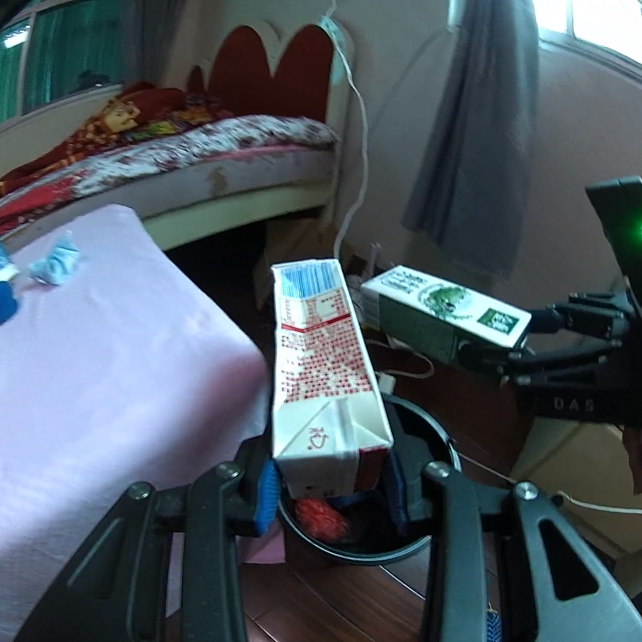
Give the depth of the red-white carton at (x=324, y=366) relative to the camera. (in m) 0.115
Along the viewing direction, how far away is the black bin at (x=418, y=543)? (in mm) 264
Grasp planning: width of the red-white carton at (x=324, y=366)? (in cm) 3.7
